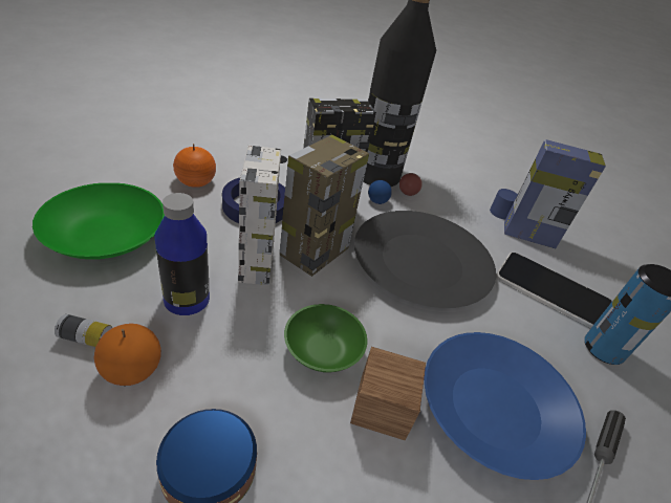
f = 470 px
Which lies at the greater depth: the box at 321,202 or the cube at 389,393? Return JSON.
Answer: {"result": "box"}
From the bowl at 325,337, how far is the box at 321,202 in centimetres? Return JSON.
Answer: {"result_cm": 16.2}
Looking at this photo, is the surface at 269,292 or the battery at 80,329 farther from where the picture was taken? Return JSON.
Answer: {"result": "surface at 269,292"}
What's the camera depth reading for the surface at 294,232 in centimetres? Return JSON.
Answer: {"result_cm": 61.4}
